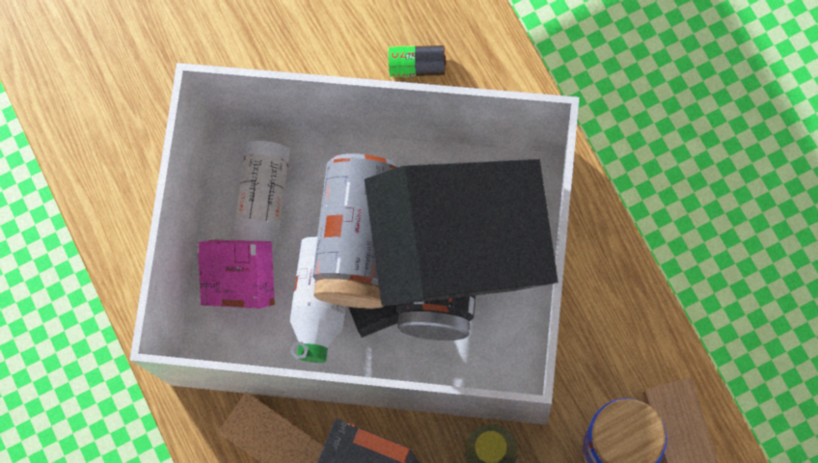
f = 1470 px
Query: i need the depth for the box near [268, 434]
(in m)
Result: 1.49
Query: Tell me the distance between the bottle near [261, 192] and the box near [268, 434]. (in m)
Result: 0.26
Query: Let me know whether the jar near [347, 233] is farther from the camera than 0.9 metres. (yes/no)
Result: yes
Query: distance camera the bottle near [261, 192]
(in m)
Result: 1.55
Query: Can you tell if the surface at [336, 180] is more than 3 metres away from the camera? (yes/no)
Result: no
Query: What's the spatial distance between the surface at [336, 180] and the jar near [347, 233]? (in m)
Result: 0.06
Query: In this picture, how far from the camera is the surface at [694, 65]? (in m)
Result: 2.33
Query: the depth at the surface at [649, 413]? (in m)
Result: 1.39
